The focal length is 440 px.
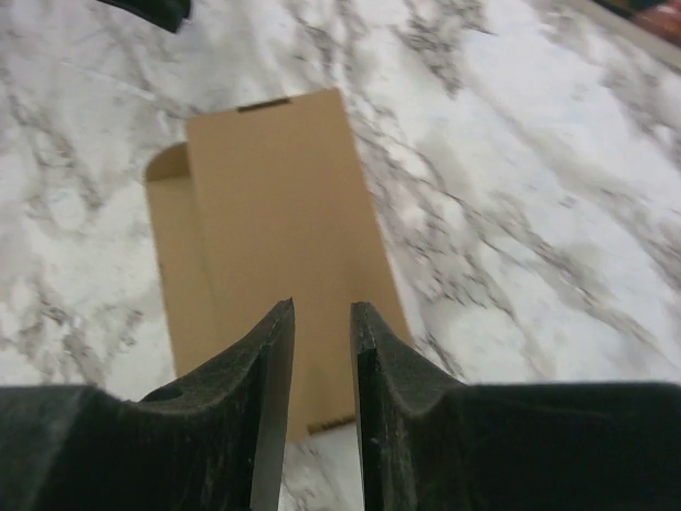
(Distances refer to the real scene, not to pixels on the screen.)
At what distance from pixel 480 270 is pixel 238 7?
266 millimetres

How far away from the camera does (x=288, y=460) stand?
26.1cm

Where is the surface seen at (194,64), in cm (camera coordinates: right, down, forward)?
(-10.9, -14.3, 32.4)

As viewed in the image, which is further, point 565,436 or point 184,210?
point 184,210

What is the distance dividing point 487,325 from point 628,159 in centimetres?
14.3

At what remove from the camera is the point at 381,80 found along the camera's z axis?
306mm

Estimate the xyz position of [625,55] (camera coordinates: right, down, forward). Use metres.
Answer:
(0.194, -0.136, 0.292)

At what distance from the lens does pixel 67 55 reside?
1.108 feet

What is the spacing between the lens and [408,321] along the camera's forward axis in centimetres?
27.0

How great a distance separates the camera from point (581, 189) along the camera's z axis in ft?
0.907

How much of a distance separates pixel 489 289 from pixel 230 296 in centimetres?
15.6

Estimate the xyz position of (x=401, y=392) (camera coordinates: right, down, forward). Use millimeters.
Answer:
(10, 23, 72)

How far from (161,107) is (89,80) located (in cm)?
6.7

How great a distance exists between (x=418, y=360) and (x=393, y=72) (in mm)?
263

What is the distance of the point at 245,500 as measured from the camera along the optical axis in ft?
0.244

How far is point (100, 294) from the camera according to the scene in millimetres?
295

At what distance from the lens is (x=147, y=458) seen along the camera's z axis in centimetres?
4.3

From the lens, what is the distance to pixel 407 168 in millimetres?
291

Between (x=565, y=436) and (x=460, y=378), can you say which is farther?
(x=460, y=378)

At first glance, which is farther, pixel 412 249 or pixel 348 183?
pixel 412 249

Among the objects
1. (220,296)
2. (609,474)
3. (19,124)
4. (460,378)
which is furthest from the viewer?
(19,124)

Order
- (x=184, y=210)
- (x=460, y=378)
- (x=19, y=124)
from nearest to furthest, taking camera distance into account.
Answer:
(x=460, y=378), (x=184, y=210), (x=19, y=124)

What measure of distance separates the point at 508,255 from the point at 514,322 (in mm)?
42
